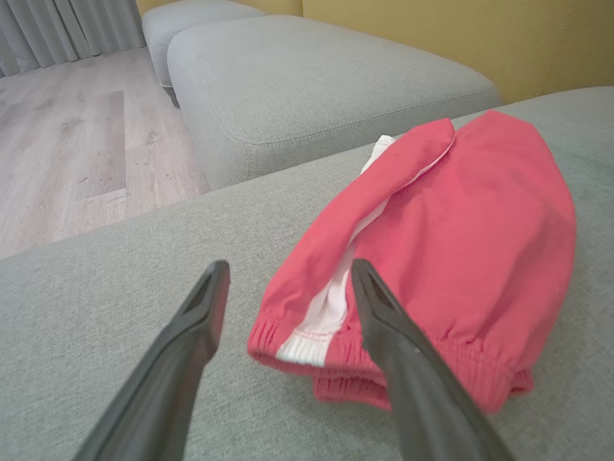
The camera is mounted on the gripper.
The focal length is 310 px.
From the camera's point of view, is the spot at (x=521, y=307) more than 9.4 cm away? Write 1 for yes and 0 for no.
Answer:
1
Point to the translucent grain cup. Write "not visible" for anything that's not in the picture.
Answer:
not visible
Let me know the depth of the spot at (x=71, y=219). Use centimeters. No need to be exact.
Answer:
89
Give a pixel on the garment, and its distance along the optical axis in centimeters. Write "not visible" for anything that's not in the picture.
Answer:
(x=454, y=244), 17 cm
